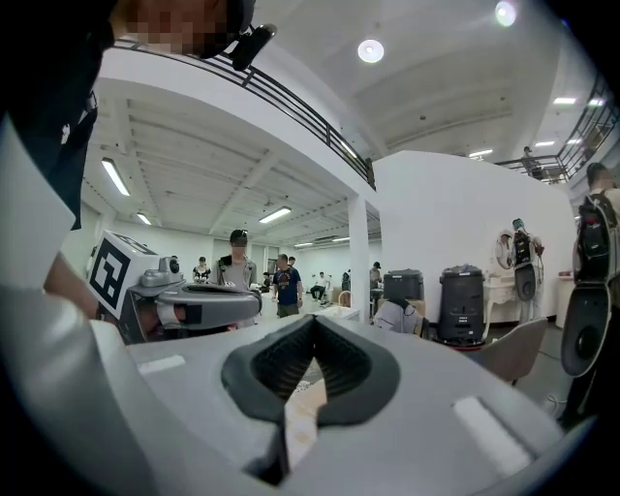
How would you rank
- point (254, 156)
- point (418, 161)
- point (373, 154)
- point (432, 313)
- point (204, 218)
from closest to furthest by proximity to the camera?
point (254, 156)
point (432, 313)
point (418, 161)
point (204, 218)
point (373, 154)

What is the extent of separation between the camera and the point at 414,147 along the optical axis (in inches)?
188.23

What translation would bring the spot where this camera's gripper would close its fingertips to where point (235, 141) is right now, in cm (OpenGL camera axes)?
(-94.3, 128.9, -134.0)

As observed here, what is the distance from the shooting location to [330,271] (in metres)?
5.72

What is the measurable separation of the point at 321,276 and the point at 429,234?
4.25 metres

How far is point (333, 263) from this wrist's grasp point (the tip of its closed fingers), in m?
5.68

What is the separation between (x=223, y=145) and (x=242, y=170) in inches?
21.98

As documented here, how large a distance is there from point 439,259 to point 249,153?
3396mm

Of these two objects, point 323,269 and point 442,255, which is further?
point 323,269

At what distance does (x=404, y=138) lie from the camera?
449.9 centimetres

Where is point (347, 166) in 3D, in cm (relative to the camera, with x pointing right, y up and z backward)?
(53.2, 125.4, -218.0)

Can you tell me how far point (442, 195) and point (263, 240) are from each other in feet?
18.90

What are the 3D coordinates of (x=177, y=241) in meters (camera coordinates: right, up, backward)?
(-4.950, 0.075, -4.198)

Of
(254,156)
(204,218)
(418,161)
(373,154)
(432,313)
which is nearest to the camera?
(254,156)

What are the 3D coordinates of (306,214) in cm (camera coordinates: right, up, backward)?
(-20.2, 77.3, -382.4)

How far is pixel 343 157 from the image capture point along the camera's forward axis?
2498 millimetres

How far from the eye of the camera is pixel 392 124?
402.6 cm

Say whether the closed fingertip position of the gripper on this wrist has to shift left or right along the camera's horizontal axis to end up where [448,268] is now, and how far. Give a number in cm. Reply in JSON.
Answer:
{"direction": "right", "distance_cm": 186.4}

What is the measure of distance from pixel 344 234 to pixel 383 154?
10.980 ft

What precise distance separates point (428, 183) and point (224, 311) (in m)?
3.42

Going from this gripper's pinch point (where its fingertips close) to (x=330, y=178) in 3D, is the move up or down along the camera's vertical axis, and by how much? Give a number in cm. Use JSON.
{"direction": "up", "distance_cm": 97.0}

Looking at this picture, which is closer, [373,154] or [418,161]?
[418,161]

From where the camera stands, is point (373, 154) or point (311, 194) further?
point (373, 154)

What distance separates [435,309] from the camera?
201.6cm

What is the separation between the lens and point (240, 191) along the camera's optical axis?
2.35 meters

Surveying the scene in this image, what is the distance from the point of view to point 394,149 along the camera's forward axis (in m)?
5.12

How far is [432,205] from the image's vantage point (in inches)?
88.75
